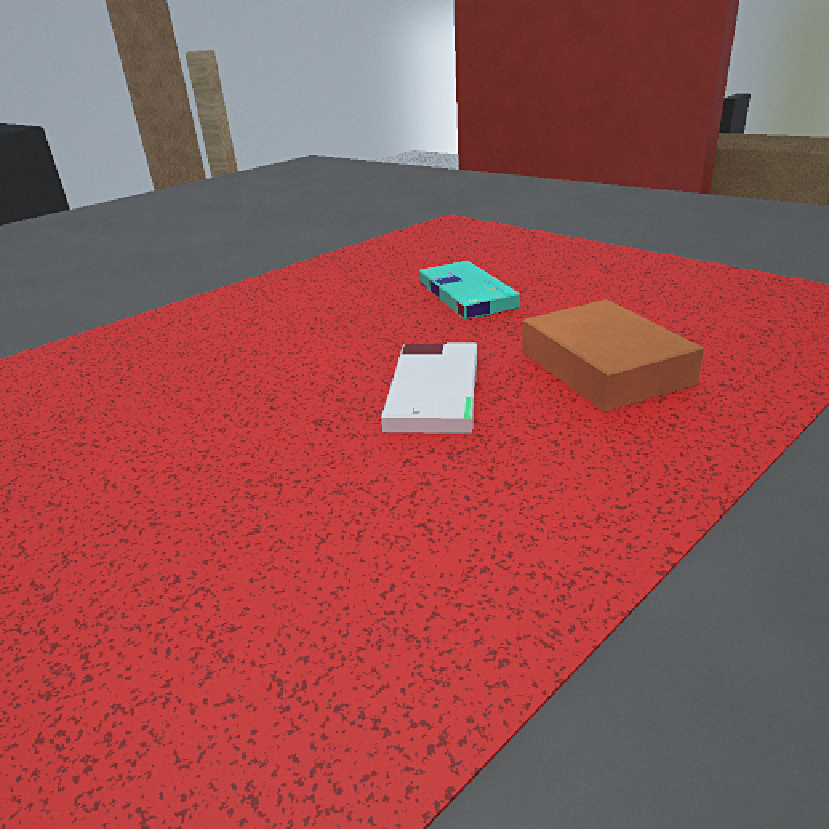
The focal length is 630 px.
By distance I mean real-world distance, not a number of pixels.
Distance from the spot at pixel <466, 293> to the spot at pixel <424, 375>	8.9 cm
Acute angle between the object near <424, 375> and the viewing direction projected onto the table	9 deg
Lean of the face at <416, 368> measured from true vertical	90 deg
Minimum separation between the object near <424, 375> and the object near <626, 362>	2.0 cm
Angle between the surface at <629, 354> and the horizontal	0 deg
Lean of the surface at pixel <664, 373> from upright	0 deg
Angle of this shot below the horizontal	32 deg
